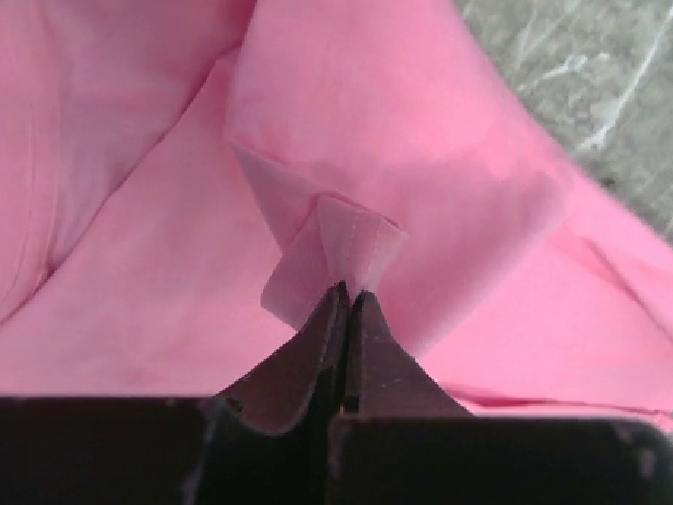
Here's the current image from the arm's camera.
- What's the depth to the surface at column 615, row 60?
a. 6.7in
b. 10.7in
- b.
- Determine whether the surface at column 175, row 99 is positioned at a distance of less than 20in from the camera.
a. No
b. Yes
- b.
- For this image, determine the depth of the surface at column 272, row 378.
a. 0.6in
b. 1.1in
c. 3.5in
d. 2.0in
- c.
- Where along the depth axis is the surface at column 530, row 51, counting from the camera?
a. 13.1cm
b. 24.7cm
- b.
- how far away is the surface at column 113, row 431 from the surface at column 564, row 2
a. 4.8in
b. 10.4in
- b.
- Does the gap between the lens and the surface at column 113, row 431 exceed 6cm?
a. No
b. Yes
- a.
